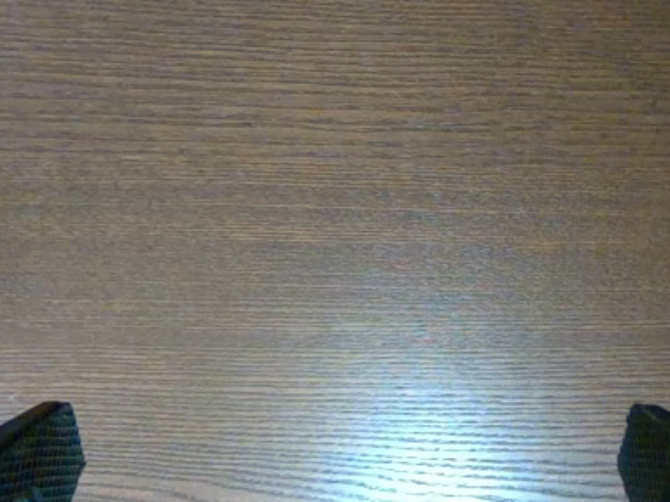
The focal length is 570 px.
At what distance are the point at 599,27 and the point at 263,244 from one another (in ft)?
0.568

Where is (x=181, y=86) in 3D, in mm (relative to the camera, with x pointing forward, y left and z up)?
(234, 64, 69)

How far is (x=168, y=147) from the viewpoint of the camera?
9.40 inches

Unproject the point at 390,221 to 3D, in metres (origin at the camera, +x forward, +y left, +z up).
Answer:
(0.249, -0.025, 0.013)

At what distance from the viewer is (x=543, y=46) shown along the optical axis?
0.238m

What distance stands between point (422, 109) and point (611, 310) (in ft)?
0.421

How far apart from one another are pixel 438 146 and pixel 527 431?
0.463 ft

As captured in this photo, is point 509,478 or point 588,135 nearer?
point 588,135

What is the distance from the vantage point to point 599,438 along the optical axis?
0.273m

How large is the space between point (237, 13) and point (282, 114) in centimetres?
4.5

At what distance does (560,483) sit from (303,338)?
0.475 ft

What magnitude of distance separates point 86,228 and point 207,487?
0.130 metres

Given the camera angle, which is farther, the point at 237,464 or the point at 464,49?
the point at 237,464

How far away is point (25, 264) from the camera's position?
0.805 feet

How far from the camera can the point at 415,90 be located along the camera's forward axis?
0.239 meters

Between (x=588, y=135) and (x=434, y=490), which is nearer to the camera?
(x=588, y=135)

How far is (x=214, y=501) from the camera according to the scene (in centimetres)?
27.0

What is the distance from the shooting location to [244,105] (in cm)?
23.7

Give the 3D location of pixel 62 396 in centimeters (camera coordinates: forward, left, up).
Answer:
(25.7, 12.2, -6.5)

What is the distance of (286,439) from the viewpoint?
10.46 inches

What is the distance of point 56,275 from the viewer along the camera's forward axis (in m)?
0.247
